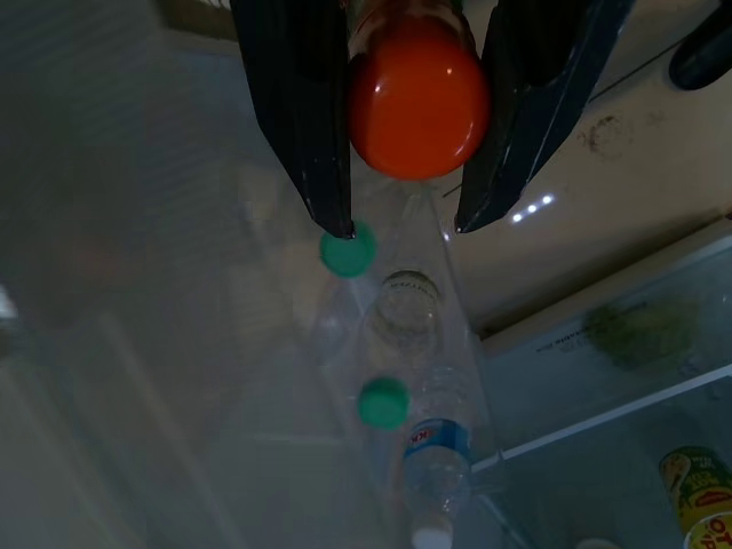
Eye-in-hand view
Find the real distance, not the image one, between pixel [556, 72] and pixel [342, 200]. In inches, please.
Around 1.6 inches.
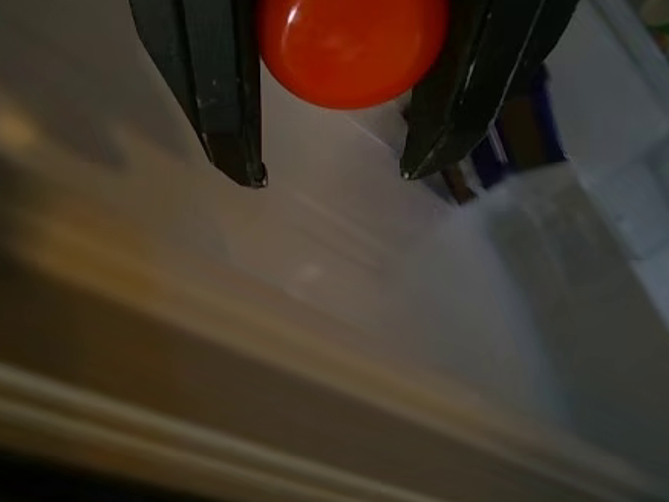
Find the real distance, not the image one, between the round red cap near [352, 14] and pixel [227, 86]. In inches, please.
Around 0.7 inches.
